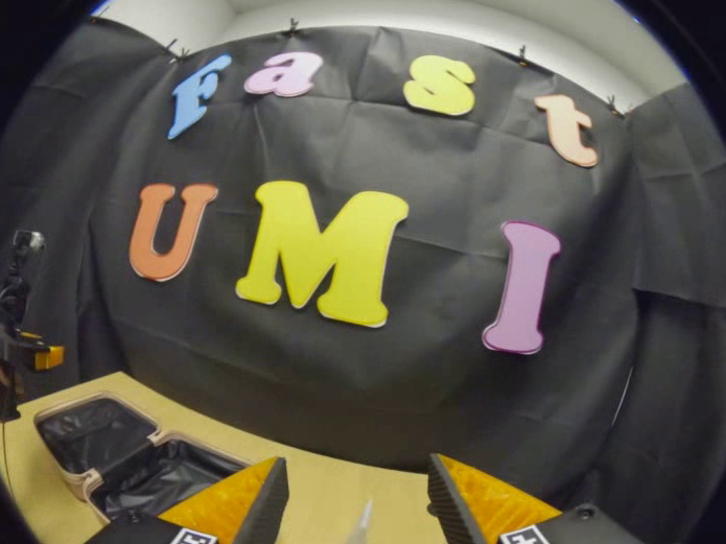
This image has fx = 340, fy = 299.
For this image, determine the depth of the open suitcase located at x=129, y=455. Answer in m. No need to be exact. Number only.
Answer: 0.43
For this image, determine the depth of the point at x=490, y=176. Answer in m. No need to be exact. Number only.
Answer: 0.75
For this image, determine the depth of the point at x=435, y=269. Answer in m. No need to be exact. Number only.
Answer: 0.72
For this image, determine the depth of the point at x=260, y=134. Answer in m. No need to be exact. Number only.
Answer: 0.86
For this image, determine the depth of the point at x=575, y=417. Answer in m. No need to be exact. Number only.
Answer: 0.66
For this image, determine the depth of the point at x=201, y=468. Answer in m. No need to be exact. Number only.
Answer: 0.51
